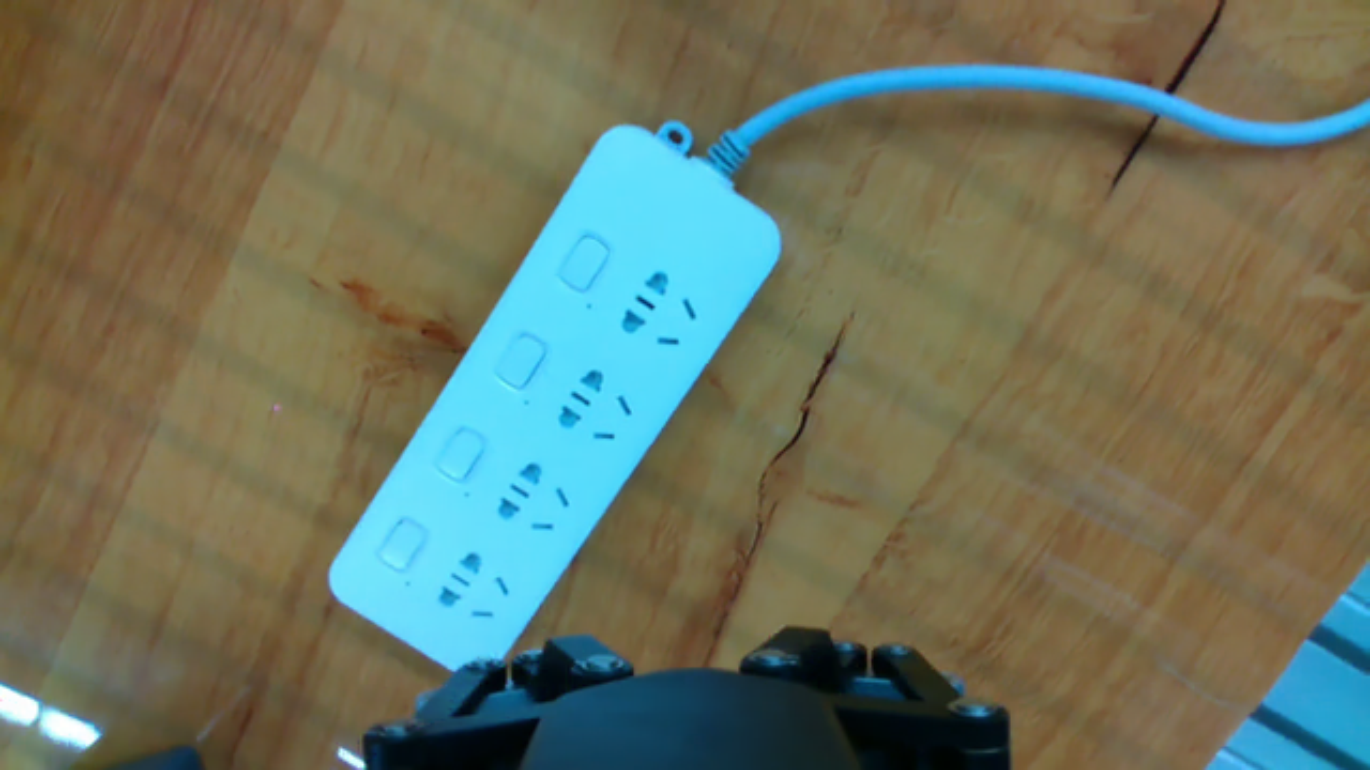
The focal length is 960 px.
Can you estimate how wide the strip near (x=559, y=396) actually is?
Maybe 7.4 cm.
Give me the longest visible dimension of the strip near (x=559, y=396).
My estimate is 21.1 cm.
